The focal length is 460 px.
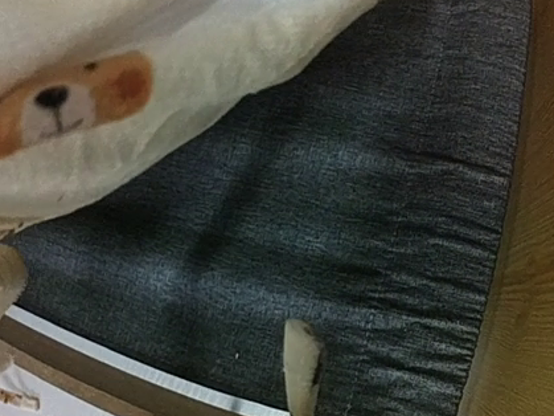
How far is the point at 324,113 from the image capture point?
246 mm

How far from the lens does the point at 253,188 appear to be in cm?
24.9

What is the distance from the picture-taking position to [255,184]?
249 mm

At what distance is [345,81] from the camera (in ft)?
0.807

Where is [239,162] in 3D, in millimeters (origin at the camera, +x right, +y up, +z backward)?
(-21, 25, -252)

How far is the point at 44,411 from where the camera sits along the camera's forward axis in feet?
0.982

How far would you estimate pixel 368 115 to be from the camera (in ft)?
0.790

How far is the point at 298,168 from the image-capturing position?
0.244 m

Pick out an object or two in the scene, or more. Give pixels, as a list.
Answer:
- thin cream tie [302, 362]

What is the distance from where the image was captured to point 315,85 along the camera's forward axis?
24.9 centimetres
